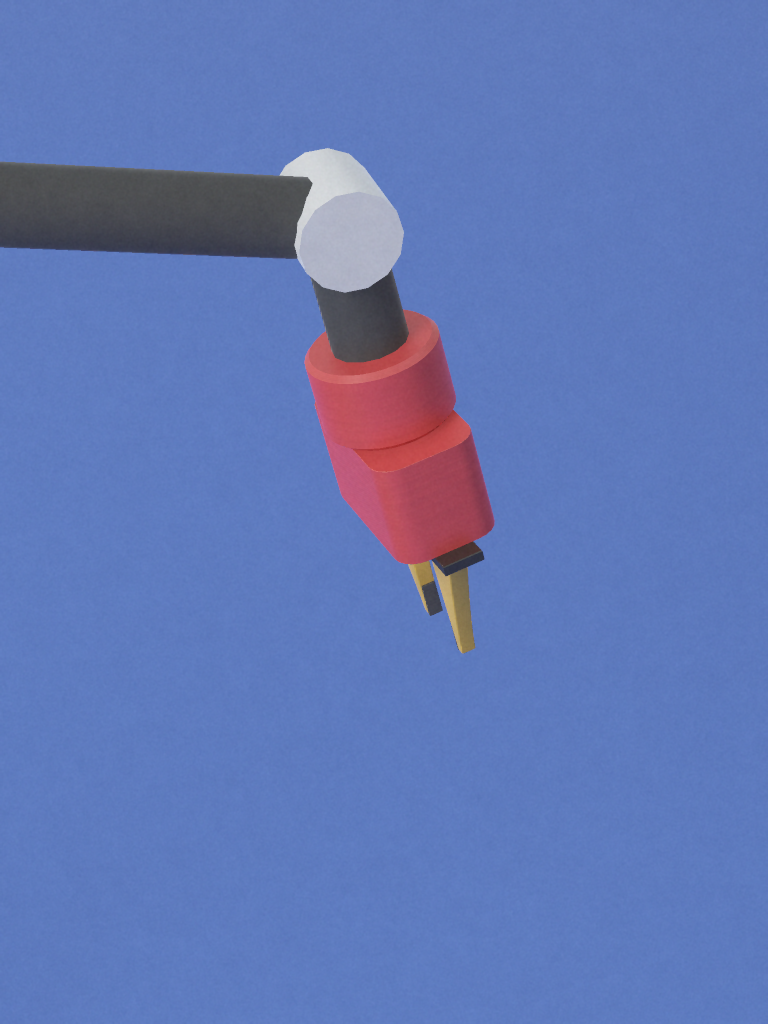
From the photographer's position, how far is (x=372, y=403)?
1.28m

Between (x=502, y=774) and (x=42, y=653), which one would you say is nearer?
(x=502, y=774)

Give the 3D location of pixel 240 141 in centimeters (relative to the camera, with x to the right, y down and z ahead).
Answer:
(-15.9, -41.1, 286.9)

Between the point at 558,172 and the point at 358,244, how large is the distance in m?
1.52

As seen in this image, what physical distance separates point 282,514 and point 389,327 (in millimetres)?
907

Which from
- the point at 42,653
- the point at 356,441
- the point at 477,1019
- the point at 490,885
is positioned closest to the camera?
the point at 356,441

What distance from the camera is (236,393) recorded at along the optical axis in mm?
2369

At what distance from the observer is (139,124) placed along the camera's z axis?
2931 mm

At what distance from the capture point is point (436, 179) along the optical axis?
2.75 meters

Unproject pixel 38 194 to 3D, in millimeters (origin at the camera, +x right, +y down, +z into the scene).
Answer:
(-160, -147, 1198)

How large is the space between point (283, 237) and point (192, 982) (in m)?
0.63

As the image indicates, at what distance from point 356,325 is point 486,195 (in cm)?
145.0

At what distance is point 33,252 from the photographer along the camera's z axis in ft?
8.72

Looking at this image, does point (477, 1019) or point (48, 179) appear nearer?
point (48, 179)

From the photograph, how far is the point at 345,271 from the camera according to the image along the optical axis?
1250mm

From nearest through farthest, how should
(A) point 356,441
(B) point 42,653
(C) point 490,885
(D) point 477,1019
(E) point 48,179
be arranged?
(E) point 48,179
(A) point 356,441
(D) point 477,1019
(C) point 490,885
(B) point 42,653

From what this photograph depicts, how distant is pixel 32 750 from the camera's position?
191.7 cm

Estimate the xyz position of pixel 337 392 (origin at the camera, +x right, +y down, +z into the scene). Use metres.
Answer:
(-0.023, -0.059, 1.286)

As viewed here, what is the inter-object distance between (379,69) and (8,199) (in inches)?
73.84

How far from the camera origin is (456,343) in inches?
95.39

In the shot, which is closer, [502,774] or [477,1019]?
[477,1019]

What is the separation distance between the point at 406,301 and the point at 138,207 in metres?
1.30

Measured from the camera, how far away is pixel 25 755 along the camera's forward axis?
1912mm
